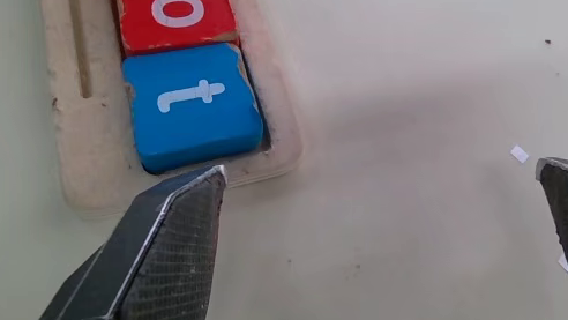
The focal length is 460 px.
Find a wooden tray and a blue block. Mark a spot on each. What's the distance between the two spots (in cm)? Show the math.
Wooden tray: at (102, 171), depth ≈ 11.0 cm
Blue block: at (194, 105), depth ≈ 12.0 cm
Offset in the image plane ≈ 2.6 cm
Depth offset = 12.0 - 11.0 = 1.0 cm
Total distance = sqrt(offset in the image plane^2 + depth offset^2) = sqrt(2.6^2 + 1.0^2) = 2.8 cm
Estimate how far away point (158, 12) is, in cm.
13.1
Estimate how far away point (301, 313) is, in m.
0.10
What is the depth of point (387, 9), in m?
0.15
